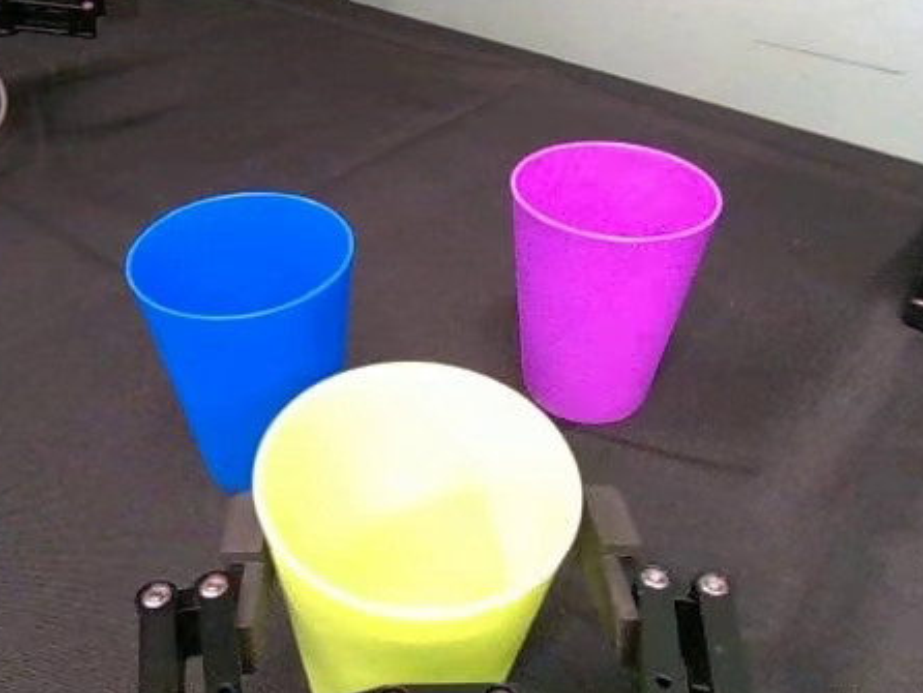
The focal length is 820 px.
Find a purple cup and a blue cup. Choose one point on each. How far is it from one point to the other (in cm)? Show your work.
Purple cup: at (611, 216), depth ≈ 29.2 cm
Blue cup: at (239, 278), depth ≈ 26.8 cm
Difference in the image plane ≈ 13.1 cm
Depth difference = 29.2 - 26.8 = 2.4 cm
Straight-line distance = √(difference in the image plane² + depth difference²) = √(13.1² + 2.4²) = 13.3 cm
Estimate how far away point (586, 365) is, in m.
0.263
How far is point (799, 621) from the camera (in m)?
0.219
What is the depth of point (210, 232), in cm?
25.6
